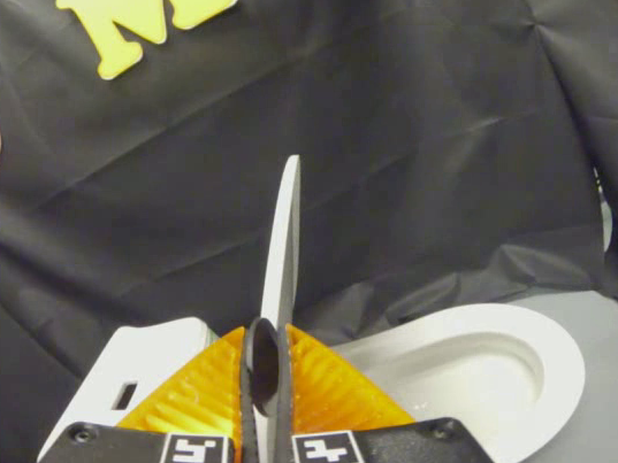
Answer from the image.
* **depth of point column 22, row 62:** 67.0cm
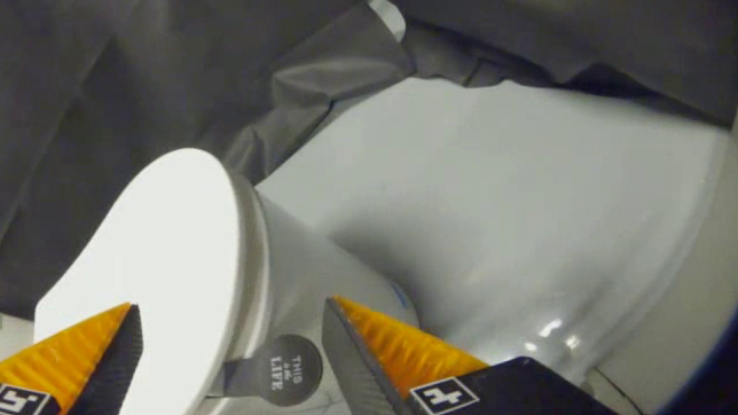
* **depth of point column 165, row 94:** 81.2cm
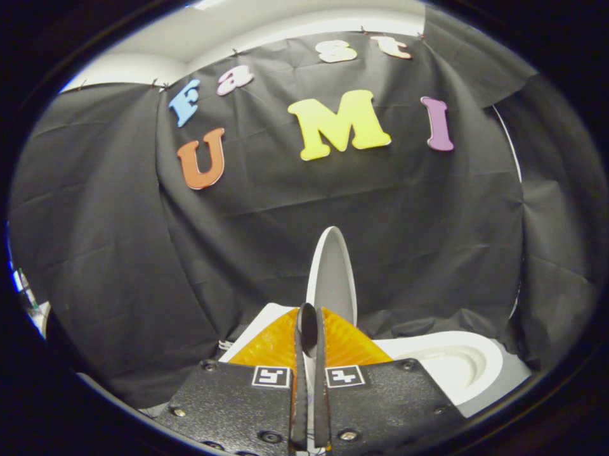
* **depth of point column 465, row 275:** 82.5cm
